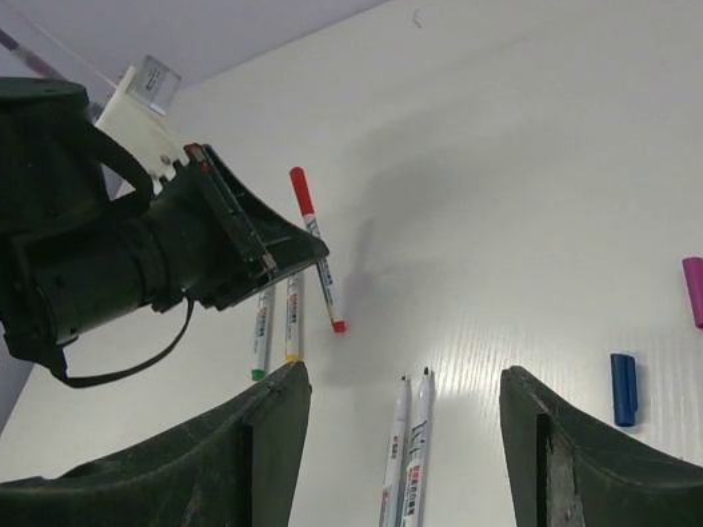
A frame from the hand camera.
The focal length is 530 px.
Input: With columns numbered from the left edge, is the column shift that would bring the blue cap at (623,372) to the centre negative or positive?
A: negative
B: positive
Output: A
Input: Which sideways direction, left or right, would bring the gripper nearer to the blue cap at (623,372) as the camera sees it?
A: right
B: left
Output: A
